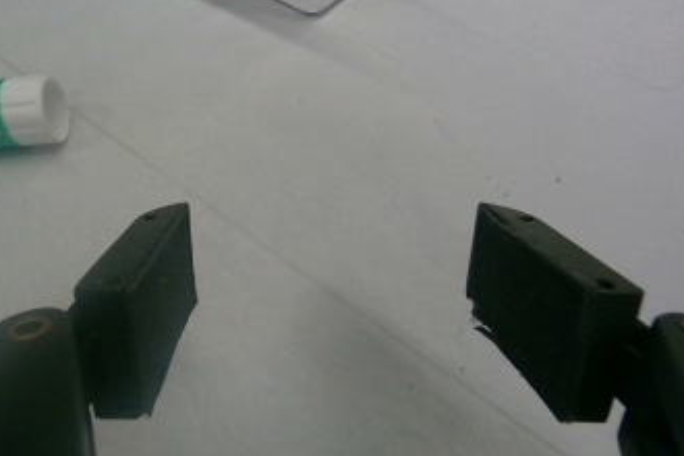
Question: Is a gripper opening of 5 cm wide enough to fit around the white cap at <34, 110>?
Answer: Yes.

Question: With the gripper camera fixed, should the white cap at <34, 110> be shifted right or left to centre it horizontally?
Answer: Right.

